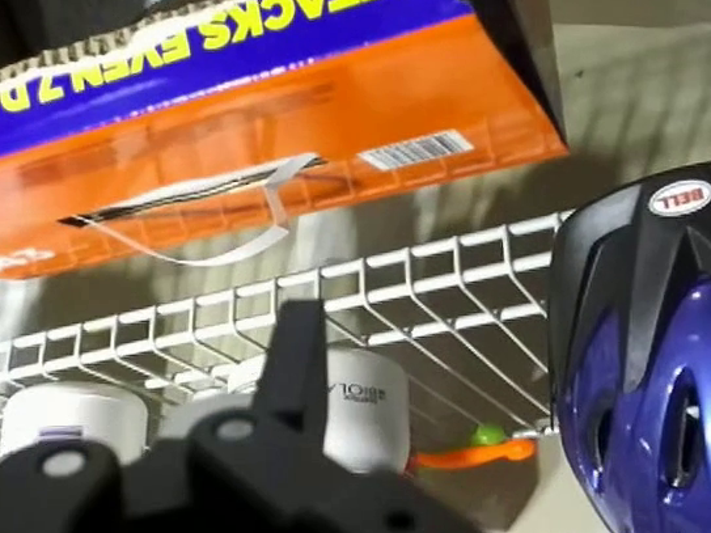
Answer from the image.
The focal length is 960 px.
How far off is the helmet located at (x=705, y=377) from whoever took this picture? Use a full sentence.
The helmet located at (x=705, y=377) lies at roughly 14.7 in from the camera.
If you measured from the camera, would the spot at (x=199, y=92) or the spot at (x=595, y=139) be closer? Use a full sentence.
Of the spot at (x=199, y=92) and the spot at (x=595, y=139), nearest the camera position is the spot at (x=199, y=92).
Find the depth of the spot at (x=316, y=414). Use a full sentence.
The depth of the spot at (x=316, y=414) is 5.6 in.
